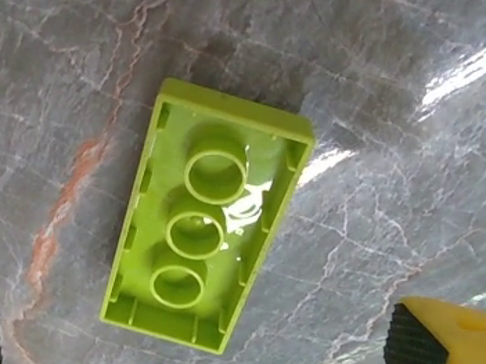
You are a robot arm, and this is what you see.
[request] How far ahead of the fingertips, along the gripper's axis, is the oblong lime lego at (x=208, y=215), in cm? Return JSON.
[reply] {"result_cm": 2.6}
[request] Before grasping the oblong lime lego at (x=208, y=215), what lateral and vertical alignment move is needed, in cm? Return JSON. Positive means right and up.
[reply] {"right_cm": 0.4, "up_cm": 0.3}
